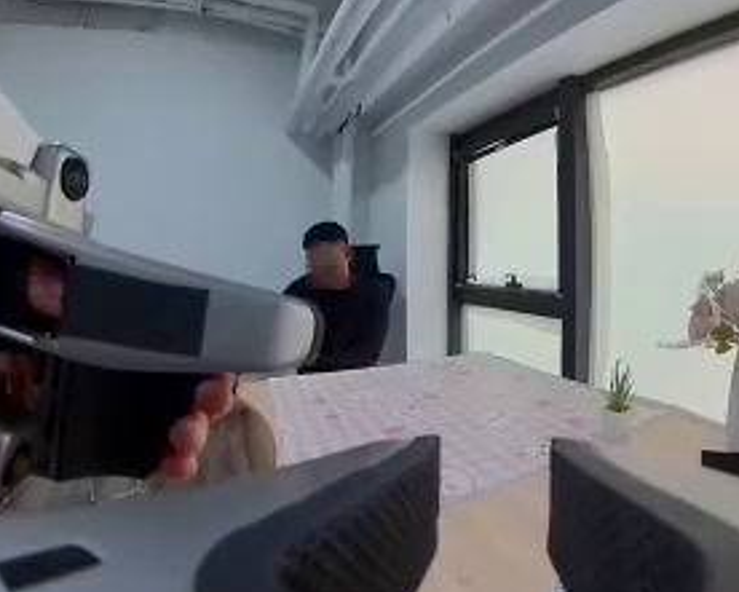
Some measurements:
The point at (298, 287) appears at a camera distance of 1906 millimeters.
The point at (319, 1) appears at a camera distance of 2537 millimeters.
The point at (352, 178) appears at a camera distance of 2700 millimeters.
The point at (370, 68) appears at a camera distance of 1812 millimeters.
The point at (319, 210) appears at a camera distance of 2931 millimeters.
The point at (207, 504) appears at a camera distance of 80 millimeters.
